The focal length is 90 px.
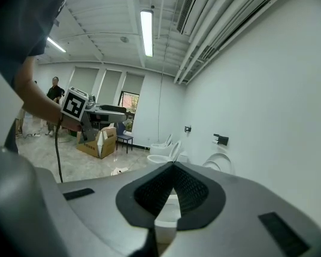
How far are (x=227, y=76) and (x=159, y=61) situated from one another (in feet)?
7.944

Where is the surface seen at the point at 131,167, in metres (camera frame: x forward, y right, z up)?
(1.969, -0.642, -0.878)

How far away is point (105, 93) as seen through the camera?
3.283m

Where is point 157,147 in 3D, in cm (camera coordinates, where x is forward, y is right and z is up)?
(252.3, -7.9, -53.0)

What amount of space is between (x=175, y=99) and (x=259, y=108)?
284.3 cm

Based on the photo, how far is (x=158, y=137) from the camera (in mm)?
3265

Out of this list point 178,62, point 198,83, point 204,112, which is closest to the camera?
point 204,112

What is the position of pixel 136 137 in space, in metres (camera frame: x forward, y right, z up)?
(3.265, -0.866, -0.303)

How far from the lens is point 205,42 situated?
1.007 meters

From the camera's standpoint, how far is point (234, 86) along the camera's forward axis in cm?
83.0

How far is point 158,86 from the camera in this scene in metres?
3.148

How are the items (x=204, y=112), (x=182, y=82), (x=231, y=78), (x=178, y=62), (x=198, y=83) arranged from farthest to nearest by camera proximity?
(x=182, y=82), (x=178, y=62), (x=198, y=83), (x=204, y=112), (x=231, y=78)

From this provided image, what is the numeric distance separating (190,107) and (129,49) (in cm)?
257.6

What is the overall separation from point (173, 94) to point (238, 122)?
2.720 meters

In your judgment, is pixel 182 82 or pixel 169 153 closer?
pixel 169 153

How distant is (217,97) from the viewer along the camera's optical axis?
46.50 inches

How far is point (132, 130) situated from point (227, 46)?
136.33 inches

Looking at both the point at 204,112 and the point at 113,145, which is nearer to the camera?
the point at 204,112

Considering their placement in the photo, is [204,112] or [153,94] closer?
[204,112]

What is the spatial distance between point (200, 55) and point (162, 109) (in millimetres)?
2089

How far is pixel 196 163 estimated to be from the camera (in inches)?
57.85

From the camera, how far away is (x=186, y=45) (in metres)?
1.597

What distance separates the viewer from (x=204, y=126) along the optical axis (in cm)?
145.9
